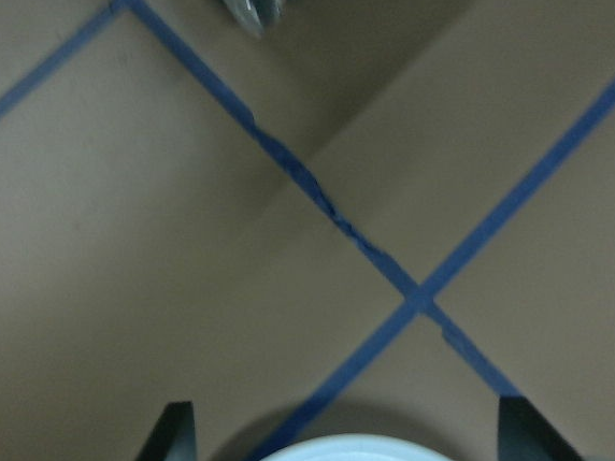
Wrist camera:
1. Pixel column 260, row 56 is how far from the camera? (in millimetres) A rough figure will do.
287 millimetres
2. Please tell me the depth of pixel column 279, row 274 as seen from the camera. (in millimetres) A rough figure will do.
269 millimetres
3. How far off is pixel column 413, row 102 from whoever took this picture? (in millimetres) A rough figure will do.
280 millimetres
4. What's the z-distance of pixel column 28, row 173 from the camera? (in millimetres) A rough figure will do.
281 millimetres
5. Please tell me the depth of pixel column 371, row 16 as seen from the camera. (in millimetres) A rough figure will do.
288 millimetres
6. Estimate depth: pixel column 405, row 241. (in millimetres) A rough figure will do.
269 millimetres
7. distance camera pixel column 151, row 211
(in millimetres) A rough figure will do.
276 millimetres
